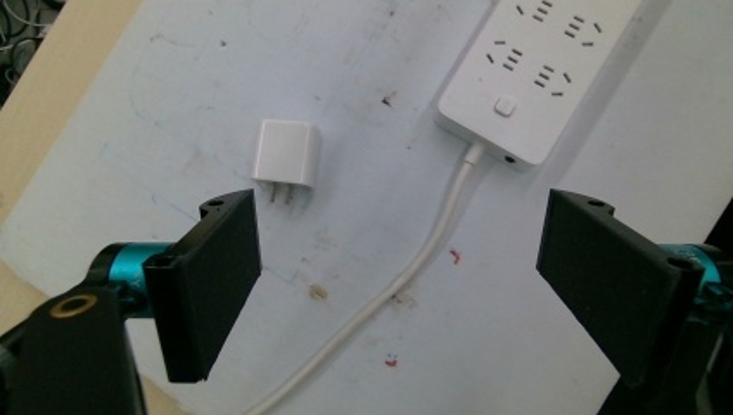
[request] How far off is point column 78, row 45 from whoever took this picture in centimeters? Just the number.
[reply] 35.0
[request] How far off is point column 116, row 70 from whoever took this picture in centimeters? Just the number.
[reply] 33.9
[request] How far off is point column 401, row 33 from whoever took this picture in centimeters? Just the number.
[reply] 31.1
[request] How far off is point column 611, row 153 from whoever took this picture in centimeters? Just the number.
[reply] 28.5
